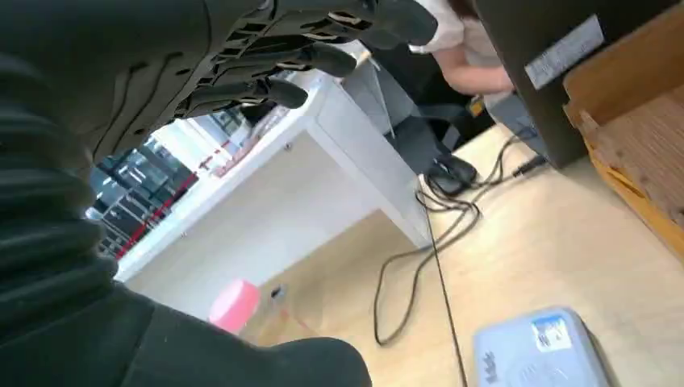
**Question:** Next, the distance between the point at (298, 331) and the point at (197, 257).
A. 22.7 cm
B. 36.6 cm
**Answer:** B.

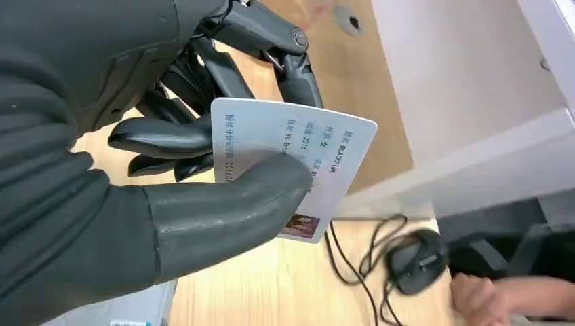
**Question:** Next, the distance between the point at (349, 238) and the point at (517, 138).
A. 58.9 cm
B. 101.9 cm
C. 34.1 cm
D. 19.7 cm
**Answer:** D.

